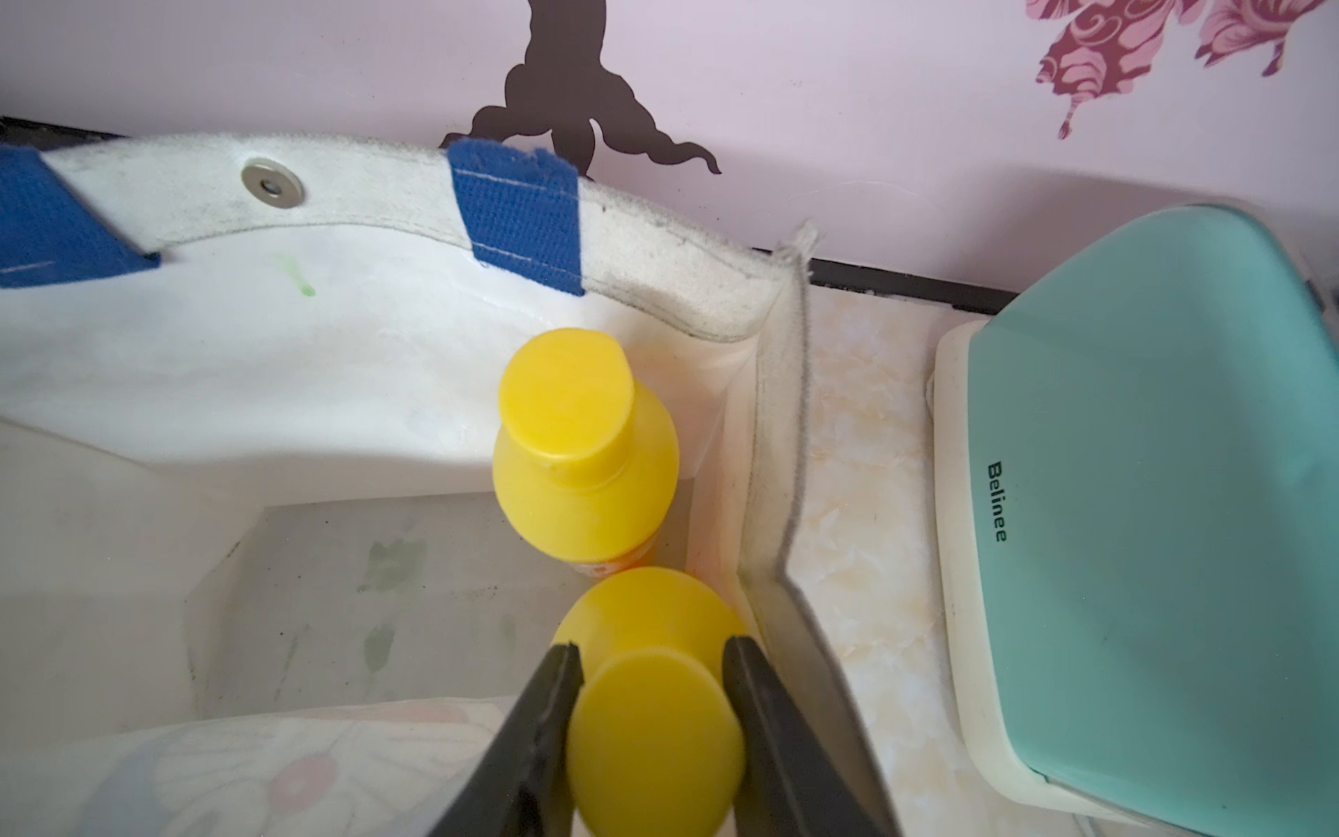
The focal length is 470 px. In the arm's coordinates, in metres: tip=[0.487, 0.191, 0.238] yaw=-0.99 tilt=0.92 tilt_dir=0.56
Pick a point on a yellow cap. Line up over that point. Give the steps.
Yellow cap: pixel (653, 730)
Going straight down, the gripper lands at: (655, 670)
Error right in the picture ~ -0.001 m
Error up in the picture ~ -0.007 m
Picture right, in the arm's axes = (cos(yaw), sin(yaw)) = (cos(-0.99), sin(-0.99)) = (0.549, -0.836)
Picture up, in the arm's axes = (-sin(yaw), cos(yaw)) = (0.836, 0.549)
Move = error right * picture right + error up * picture up = -0.001 * (0.549, -0.836) + (-0.007) * (0.836, 0.549) = (-0.006, -0.003) m
Goal = tip + move = (0.487, 0.191) + (-0.006, -0.003) = (0.481, 0.188) m
Length of the move = sqrt((-0.006)**2 + (-0.003)**2) = 0.007 m
Lined up already (within 0.02 m)? 0.007 < 0.02, so yes
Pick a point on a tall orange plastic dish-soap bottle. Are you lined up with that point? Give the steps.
Tall orange plastic dish-soap bottle: pixel (588, 443)
Going straight down, the gripper lands at: (655, 670)
Error right in the picture ~ -0.014 m
Error up in the picture ~ 0.038 m
Picture right, in the arm's axes = (cos(yaw), sin(yaw)) = (cos(-0.99), sin(-0.99)) = (0.549, -0.836)
Picture up, in the arm's axes = (-sin(yaw), cos(yaw)) = (0.836, 0.549)
Move = error right * picture right + error up * picture up = -0.014 * (0.549, -0.836) + 0.038 * (0.836, 0.549) = (0.024, 0.033) m
Goal = tip + move = (0.487, 0.191) + (0.024, 0.033) = (0.511, 0.224) m
Length of the move = sqrt(0.024**2 + 0.033**2) = 0.041 m
Lined up (within 0.02 m)? 0.041 >= 0.02, so no
